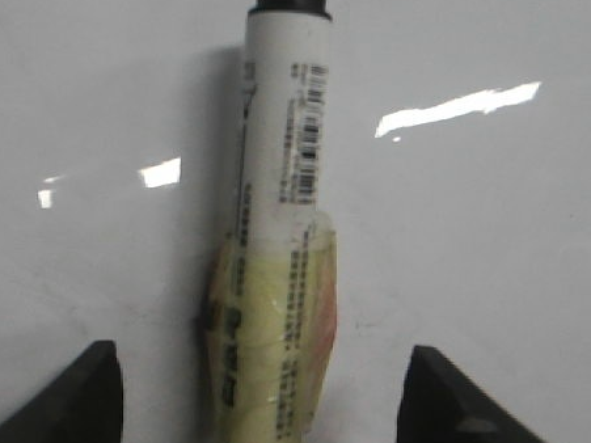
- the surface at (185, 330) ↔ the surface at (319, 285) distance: 3 centimetres
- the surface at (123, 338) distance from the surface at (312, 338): 4 centimetres
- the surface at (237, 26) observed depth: 13 centimetres
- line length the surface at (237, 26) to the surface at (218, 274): 5 centimetres
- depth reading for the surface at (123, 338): 13 centimetres
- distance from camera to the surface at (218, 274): 12 centimetres
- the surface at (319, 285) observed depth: 12 centimetres
